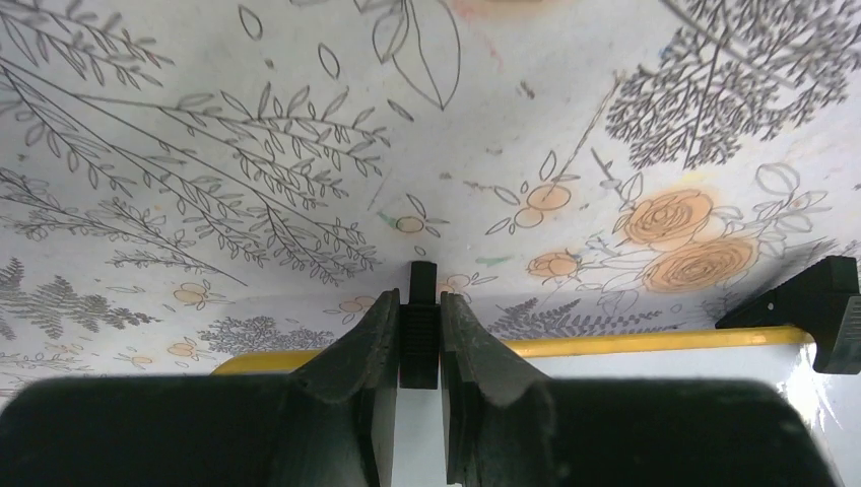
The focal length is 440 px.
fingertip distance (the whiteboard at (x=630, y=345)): 74 millimetres
